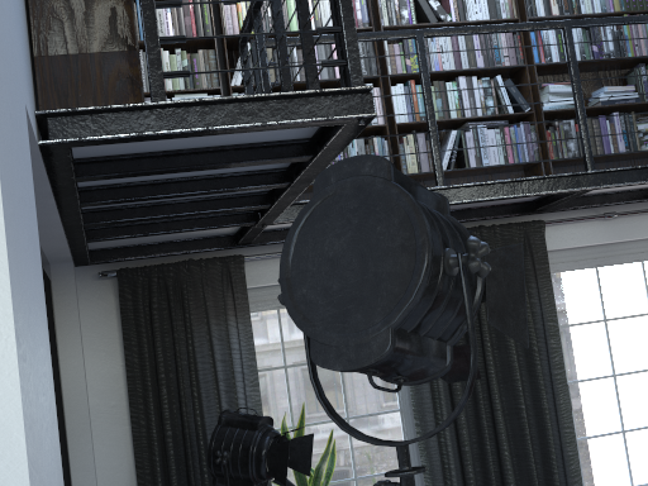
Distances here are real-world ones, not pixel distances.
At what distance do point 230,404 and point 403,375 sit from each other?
4.23m

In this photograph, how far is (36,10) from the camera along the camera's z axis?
10.6 feet

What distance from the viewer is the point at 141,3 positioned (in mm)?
3210

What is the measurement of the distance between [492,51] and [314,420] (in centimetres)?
238

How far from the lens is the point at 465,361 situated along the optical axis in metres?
2.16

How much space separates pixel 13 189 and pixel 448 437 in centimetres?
471

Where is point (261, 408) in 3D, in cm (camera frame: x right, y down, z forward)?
(-34, 90, 622)

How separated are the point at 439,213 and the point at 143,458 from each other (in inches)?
171

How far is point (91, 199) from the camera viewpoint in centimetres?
427

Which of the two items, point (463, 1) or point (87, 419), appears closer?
point (87, 419)

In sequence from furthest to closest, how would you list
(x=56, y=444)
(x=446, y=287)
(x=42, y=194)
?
1. (x=42, y=194)
2. (x=56, y=444)
3. (x=446, y=287)

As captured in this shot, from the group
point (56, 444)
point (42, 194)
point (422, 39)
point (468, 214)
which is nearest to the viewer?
point (56, 444)

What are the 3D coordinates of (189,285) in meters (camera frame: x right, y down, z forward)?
(-0.73, 0.23, 6.20)

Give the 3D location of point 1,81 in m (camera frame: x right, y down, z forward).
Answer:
(-0.53, -0.27, 1.91)

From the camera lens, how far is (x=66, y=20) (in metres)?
3.23

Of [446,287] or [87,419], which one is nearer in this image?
[446,287]

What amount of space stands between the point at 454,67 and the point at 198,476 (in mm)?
2694

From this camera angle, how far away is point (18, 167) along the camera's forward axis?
212 cm

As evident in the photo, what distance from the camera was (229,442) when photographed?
5443mm

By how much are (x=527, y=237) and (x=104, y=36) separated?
385 cm

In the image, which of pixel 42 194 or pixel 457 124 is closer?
pixel 42 194

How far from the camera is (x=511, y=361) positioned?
643cm

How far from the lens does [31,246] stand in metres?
2.26
